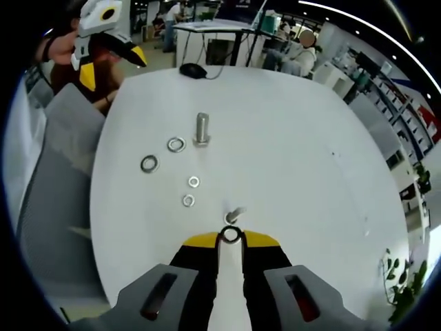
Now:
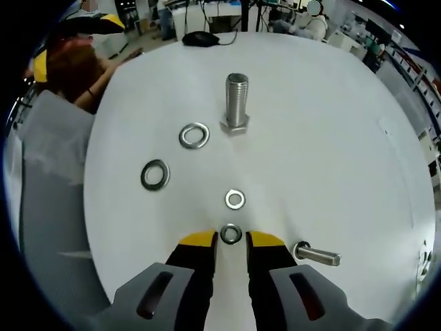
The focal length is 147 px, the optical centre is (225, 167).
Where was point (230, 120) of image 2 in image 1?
[198, 137]
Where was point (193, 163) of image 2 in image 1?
[174, 159]
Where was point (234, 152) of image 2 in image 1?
[198, 156]
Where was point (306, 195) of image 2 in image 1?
[239, 186]
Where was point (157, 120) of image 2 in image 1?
[154, 131]
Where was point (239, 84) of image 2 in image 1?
[203, 119]
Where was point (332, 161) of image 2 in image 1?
[264, 168]
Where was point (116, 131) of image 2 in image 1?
[124, 132]
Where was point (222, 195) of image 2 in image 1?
[187, 178]
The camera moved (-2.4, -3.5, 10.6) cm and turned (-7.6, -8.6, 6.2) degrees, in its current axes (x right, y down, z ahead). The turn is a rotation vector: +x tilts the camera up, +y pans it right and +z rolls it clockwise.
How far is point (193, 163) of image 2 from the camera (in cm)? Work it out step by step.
Same point in image 1: (174, 159)
Lens distortion: small
Without the rotation = (174, 159) rotated by (7.6, 8.6, -6.2) degrees = (196, 144)
Parallax in y = 144 - 163 = -19 px
Pixels from centre = 144 - 167 = -23 px
Depth = (focal length * move down - pixels from centre * move ahead) / parallax = (147 * (-3.5) - (-23) * 10.6) / (-19) = (-514.5 - (-243.8)) / (-19) = -270.7 / (-19) = 14.2 cm
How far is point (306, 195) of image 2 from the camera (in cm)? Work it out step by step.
Same point in image 1: (239, 186)
Lens distortion: too large to triangulate
Depth by eye ~ 13.3 cm
